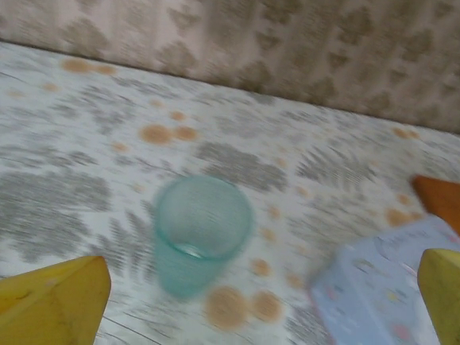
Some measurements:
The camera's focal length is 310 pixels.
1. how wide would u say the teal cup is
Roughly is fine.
That'd be about 7 cm.
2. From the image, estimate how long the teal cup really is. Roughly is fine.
It's 10 cm long.
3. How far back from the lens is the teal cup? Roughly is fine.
27 cm or so.
